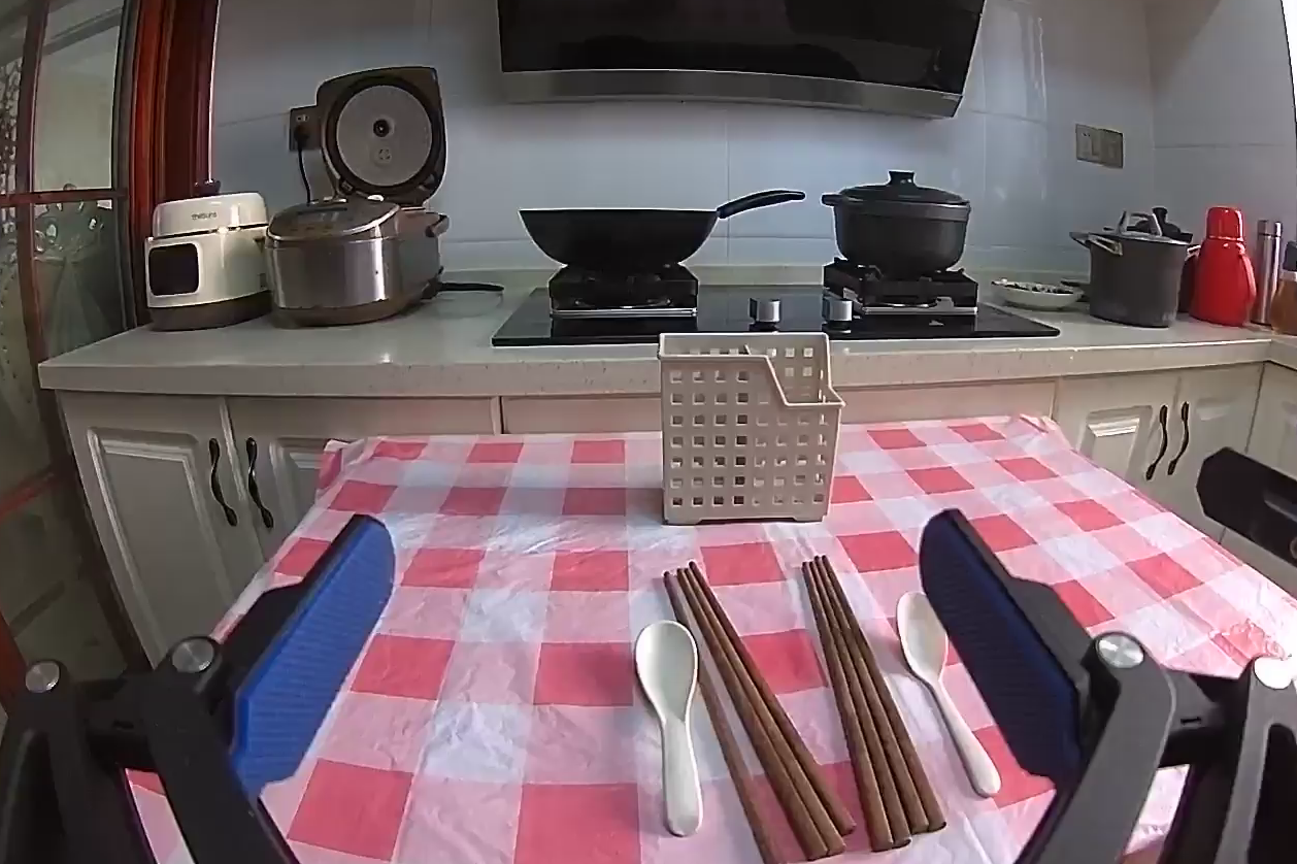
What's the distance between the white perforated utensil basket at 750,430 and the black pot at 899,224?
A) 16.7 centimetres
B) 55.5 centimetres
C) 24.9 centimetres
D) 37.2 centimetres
B

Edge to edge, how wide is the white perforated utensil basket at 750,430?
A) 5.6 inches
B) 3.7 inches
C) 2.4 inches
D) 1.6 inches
A

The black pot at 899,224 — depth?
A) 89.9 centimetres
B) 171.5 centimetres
A

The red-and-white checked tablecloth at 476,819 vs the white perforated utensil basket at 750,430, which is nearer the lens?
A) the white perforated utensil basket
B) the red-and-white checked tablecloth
B

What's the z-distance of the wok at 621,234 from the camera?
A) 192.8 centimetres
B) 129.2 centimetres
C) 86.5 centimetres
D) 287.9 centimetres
C

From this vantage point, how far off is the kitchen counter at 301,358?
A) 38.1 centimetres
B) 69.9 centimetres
B

